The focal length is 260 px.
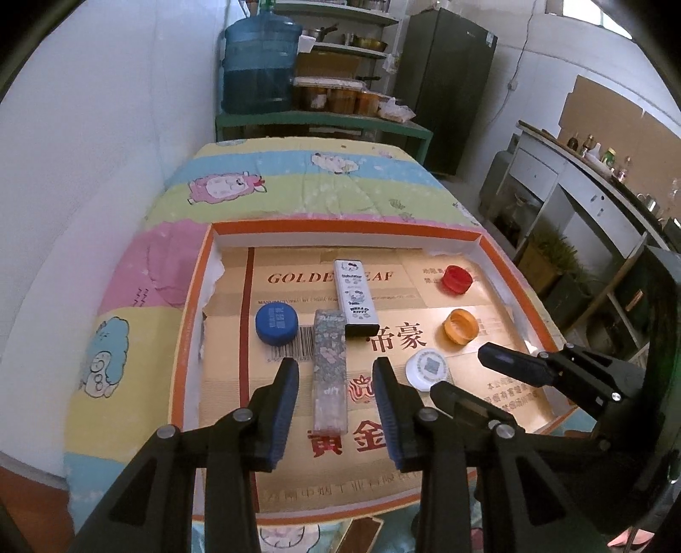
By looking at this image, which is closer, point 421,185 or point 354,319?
point 354,319

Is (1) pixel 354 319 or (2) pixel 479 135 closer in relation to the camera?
(1) pixel 354 319

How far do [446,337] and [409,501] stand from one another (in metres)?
0.134

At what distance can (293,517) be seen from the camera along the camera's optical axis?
97 millimetres

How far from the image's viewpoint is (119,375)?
13.6cm

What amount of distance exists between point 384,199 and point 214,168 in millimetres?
289

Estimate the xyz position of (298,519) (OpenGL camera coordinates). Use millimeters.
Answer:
(-19, -110, -93)

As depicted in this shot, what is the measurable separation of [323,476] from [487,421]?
9.4cm

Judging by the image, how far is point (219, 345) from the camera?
16.5 centimetres

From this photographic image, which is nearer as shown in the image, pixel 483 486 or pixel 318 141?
pixel 483 486

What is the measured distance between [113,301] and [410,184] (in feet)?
1.496

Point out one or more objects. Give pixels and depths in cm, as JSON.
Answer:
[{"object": "tray", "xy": [341, 227], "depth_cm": 24.2}]

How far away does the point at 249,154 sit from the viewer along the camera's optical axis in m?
0.428

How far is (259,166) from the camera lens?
385 mm

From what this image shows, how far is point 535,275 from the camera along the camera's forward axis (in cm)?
102.8

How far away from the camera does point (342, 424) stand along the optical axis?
13.1 cm

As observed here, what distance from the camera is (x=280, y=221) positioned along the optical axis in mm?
226

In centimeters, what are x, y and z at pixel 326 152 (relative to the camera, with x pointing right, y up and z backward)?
(-2.2, 29.2, -46.8)
